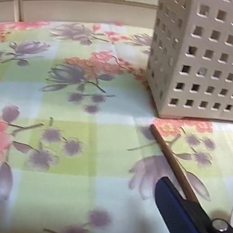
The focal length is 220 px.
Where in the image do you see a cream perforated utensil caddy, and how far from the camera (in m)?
[216,55], 0.170 m

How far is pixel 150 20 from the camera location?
399 mm

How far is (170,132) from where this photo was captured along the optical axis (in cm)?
20.7

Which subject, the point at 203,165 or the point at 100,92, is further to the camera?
the point at 100,92

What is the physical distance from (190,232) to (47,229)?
0.304 feet

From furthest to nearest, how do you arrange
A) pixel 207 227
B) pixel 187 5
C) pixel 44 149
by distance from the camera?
pixel 44 149 → pixel 187 5 → pixel 207 227

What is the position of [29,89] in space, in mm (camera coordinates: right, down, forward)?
(-93, -29, 222)

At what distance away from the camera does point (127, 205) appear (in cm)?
14.6

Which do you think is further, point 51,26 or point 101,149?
point 51,26

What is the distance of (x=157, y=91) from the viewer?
0.22m

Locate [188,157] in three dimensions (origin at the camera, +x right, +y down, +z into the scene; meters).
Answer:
(0.065, 0.036, 0.187)

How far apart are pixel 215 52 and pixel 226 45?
12 millimetres

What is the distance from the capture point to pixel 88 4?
14.43 inches

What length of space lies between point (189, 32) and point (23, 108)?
0.17 metres

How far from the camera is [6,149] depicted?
0.533ft

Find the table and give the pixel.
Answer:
[42, 116]

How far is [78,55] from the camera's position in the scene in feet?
0.95

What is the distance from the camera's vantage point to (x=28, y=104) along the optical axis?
206 mm

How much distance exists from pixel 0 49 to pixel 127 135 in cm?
23.3
